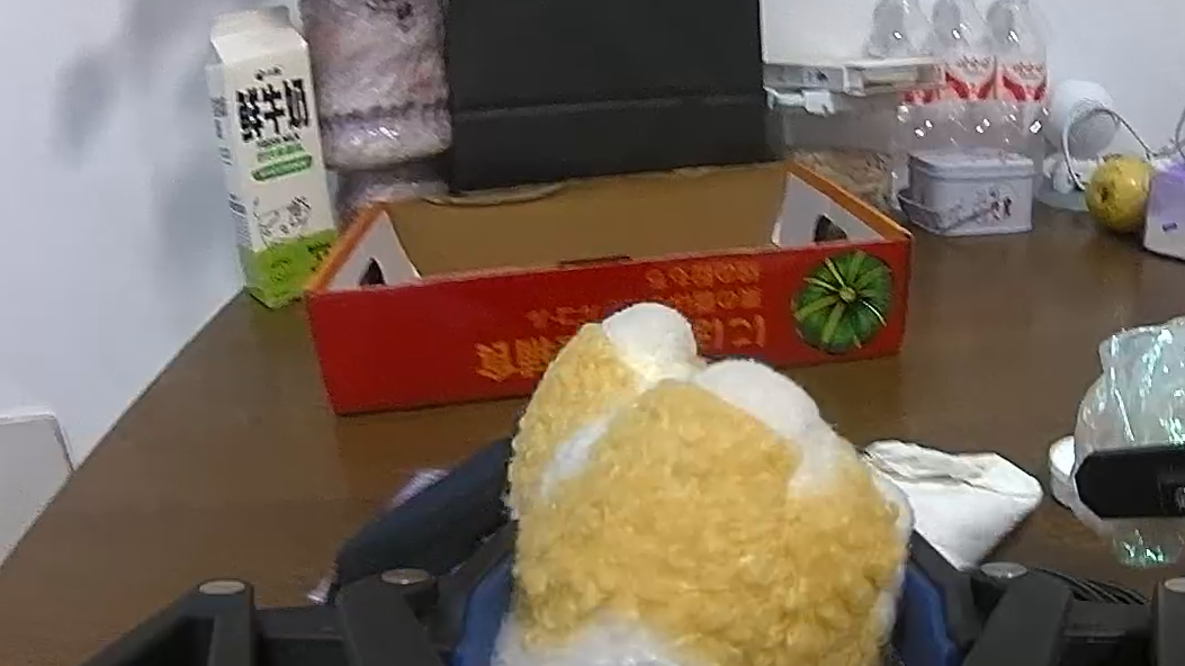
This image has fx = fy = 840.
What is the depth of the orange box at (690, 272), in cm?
45.0
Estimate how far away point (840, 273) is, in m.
0.451
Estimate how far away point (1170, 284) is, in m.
0.585
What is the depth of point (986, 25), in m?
0.779
